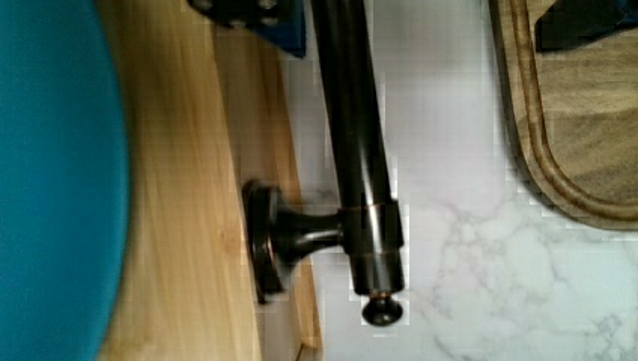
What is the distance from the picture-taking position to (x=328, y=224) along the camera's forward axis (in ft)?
0.608

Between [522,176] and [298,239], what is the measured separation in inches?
5.84

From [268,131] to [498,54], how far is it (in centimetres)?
13.3

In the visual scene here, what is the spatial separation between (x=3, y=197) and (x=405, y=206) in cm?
19.4

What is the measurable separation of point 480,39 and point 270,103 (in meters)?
0.123

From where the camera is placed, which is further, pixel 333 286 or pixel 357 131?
pixel 333 286

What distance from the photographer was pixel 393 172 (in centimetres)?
27.1

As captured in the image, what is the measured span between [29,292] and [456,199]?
209 mm

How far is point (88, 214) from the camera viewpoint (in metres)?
0.133

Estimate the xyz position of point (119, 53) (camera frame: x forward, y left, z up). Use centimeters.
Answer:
(14.7, 6.5, 3.9)

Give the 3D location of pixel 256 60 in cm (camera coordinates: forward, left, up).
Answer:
(22.6, 3.4, 5.6)

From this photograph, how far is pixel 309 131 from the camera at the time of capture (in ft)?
0.895

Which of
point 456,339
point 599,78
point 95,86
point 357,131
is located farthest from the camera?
point 456,339

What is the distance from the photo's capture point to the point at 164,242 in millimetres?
148

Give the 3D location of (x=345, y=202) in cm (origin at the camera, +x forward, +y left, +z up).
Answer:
(18.5, -0.8, -1.1)

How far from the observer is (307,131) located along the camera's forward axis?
0.273 meters

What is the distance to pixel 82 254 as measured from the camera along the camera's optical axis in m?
0.134

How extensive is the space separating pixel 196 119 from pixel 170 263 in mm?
47

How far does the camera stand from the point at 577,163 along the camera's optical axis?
0.805ft

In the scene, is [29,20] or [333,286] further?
[333,286]

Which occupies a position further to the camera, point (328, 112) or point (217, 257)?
point (328, 112)

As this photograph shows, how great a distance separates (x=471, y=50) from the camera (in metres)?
0.262

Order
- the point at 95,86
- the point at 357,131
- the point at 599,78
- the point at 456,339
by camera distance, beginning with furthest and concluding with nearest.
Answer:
1. the point at 456,339
2. the point at 599,78
3. the point at 357,131
4. the point at 95,86
